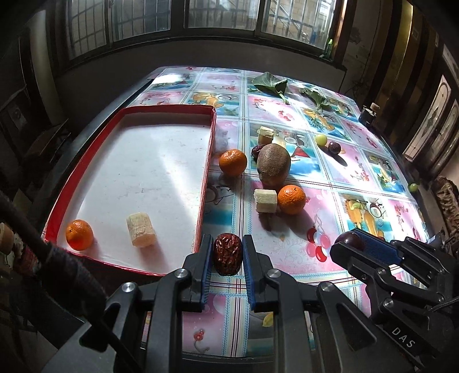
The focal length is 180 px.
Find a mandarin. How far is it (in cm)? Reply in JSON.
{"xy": [79, 234], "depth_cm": 13.4}
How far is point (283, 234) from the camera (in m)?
0.191
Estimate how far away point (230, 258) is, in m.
0.107
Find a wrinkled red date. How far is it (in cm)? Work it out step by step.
Position in the image: (227, 254)
Edge pixels: (227, 232), (227, 276)
Span in the image = 276 - 232 = 44 px
Actual span ≈ 2.9 cm
Distance = focal length * actual span / span in the image = 180 * 2.9 / 44 = 11.9 cm
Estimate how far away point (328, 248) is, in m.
0.183
